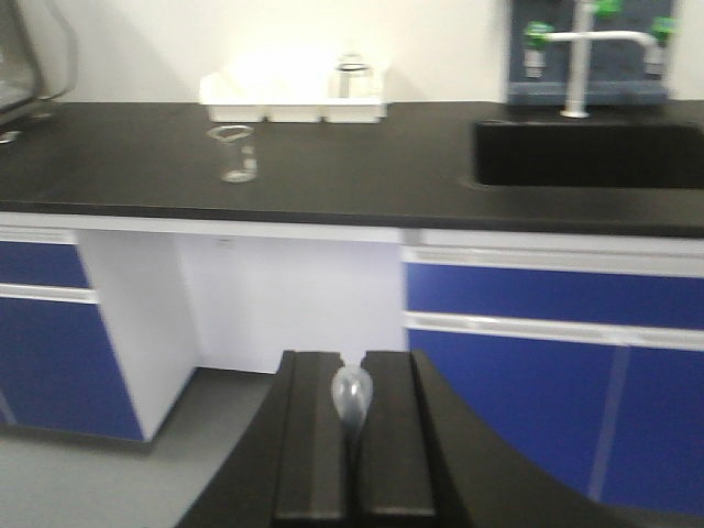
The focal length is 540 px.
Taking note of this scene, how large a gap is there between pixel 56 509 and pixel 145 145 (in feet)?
2.886

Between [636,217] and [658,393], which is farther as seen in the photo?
[658,393]

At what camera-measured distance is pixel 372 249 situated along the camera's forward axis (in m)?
1.354

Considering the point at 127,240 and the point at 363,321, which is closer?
the point at 127,240

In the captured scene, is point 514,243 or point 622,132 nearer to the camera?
point 514,243

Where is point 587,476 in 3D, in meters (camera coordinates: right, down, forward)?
(0.477, 0.465, 1.105)

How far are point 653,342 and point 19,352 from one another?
133.8 cm

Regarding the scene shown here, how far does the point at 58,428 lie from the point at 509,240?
1207mm

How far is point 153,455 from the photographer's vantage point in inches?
55.17

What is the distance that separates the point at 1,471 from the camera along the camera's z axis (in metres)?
1.384

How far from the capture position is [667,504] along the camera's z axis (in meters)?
1.097

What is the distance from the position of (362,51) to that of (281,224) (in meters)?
0.727

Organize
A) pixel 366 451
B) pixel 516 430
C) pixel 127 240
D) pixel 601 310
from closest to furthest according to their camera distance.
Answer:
1. pixel 366 451
2. pixel 601 310
3. pixel 516 430
4. pixel 127 240

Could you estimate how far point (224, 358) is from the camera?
163.7cm

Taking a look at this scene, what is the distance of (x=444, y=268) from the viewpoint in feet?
3.144

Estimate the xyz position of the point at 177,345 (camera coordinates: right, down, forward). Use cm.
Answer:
(-47.5, 27.3, 149.6)

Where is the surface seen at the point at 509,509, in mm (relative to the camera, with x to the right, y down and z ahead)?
(19, 32, 67)

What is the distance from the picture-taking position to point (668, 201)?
35.31 inches

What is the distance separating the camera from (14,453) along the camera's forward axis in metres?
1.432

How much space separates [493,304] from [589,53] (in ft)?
2.521

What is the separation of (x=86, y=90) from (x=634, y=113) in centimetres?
155.0

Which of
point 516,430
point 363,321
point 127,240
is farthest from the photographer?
point 363,321

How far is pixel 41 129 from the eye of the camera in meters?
1.490
